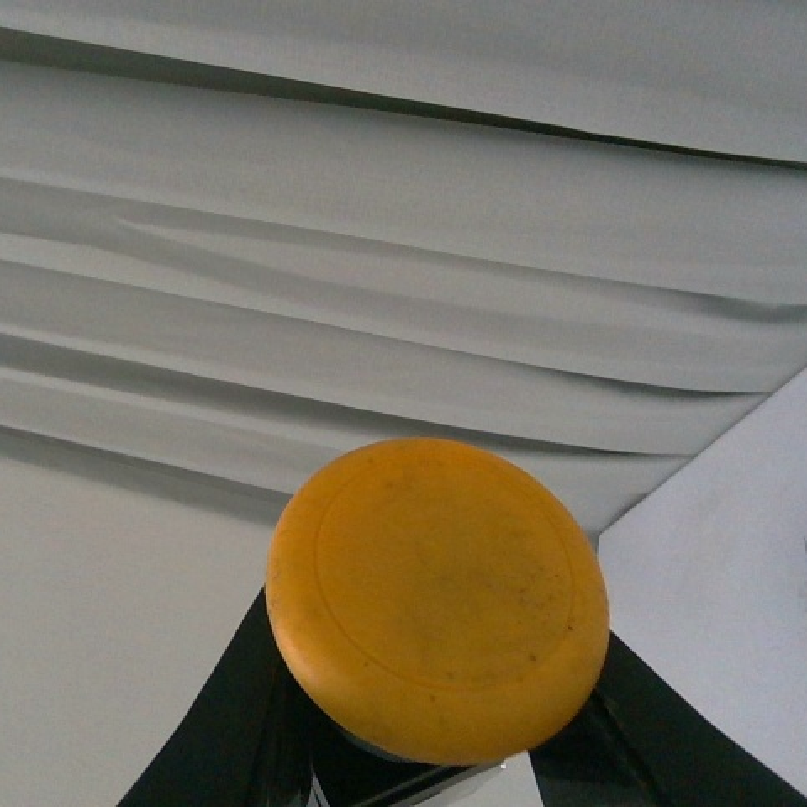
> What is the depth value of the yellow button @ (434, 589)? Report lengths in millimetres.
67mm.
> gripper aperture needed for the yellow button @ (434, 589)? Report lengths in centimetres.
3.5cm wide.
